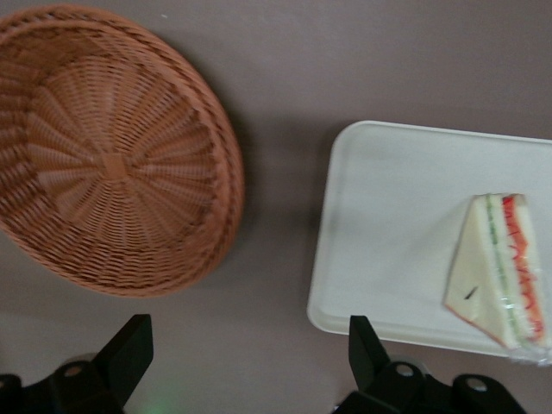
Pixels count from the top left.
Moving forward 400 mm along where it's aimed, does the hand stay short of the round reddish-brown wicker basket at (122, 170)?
No.
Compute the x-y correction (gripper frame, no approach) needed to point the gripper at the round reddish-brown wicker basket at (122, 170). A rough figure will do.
Left 16 cm, then up 6 cm.
